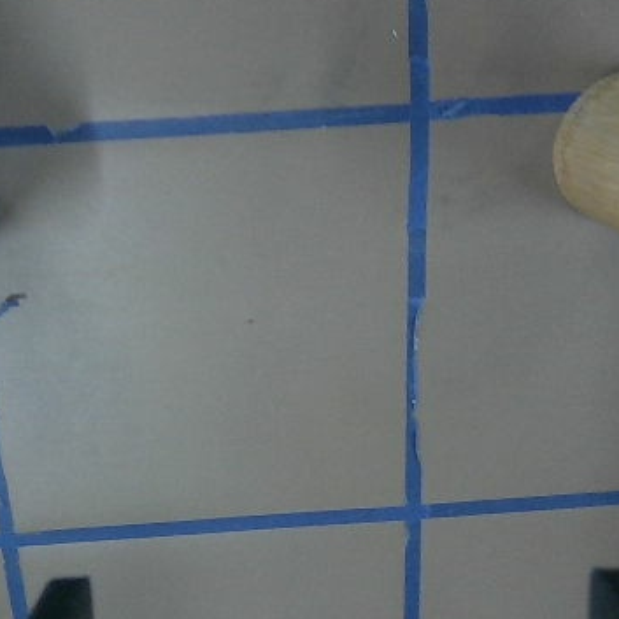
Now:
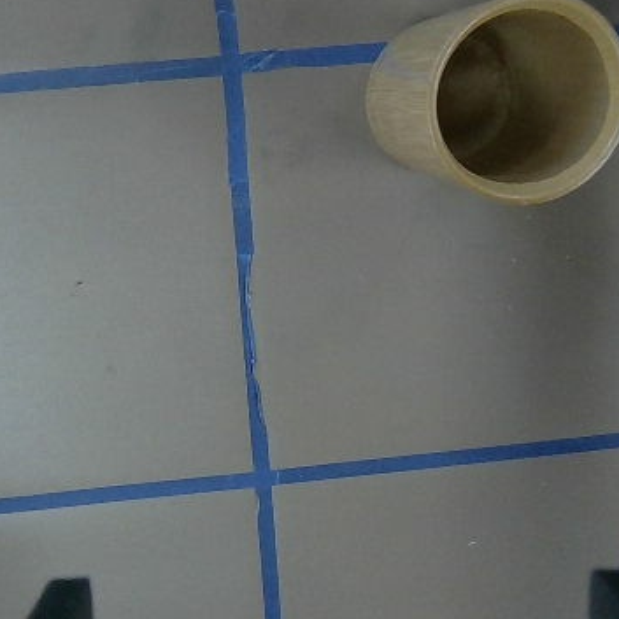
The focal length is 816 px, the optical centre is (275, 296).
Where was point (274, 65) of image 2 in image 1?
[463, 113]
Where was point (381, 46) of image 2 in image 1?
[574, 96]
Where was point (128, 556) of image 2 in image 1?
[277, 580]
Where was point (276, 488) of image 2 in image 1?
[425, 521]
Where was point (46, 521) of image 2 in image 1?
[201, 545]
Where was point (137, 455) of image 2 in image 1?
[293, 486]
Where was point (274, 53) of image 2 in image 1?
[465, 101]
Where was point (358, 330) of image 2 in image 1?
[522, 375]
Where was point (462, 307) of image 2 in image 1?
out of view
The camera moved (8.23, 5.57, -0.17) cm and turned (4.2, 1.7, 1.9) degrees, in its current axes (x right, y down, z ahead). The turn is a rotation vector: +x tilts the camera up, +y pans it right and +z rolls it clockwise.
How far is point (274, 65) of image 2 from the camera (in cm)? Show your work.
Same point in image 1: (463, 113)
Lens distortion: small
With the camera's turn undone = (463, 113) rotated by (-4.2, -1.7, -1.9) degrees = (430, 170)
Shift in x = 430 − 274 = 156 px
Pixels from centre = 430 − 275 = 155 px
Depth = (focal length × move right − pixels from centre × move ahead) ÷ shift = (816 × 8.23 − 155 × (-0.17)) ÷ 156 = (6715.68 − (-26.35)) ÷ 156 = 6742.03 ÷ 156 = 43.2 cm
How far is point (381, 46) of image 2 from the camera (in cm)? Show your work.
Same point in image 1: (574, 96)
Lens distortion: small
With the camera's turn undone = (574, 96) rotated by (-4.2, -1.7, -1.9) degrees = (537, 151)
Shift in x = 537 − 381 = 156 px
Pixels from centre = 537 − 275 = 262 px
Depth = (focal length × move right − pixels from centre × move ahead) ÷ shift = (816 × 8.23 − 262 × (-0.17)) ÷ 156 = (6715.68 − (-44.54)) ÷ 156 = 6760.22 ÷ 156 = 43.3 cm
